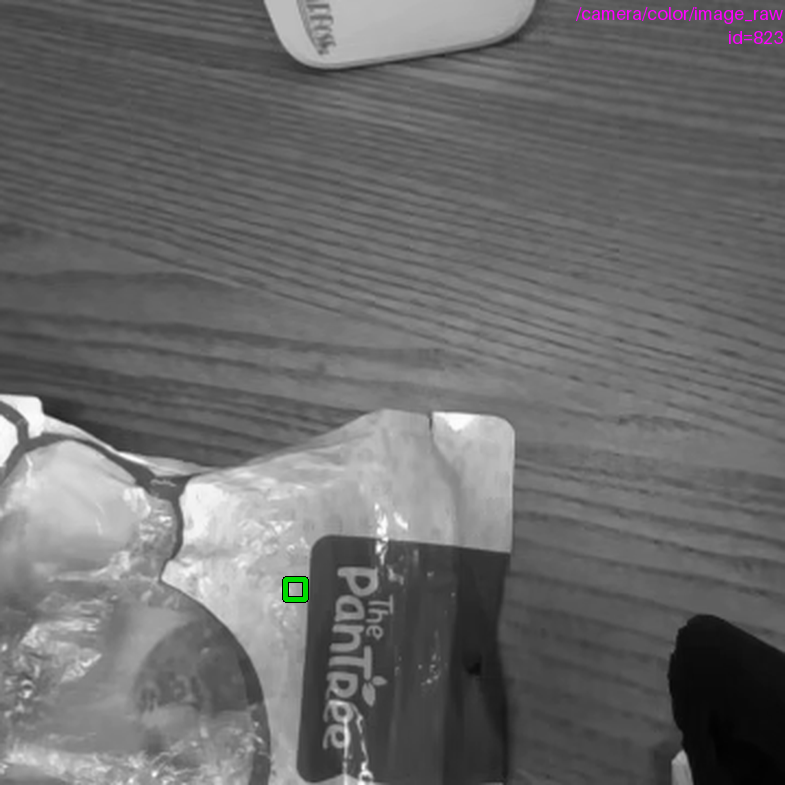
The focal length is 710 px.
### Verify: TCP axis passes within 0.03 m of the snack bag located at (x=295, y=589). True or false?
False.

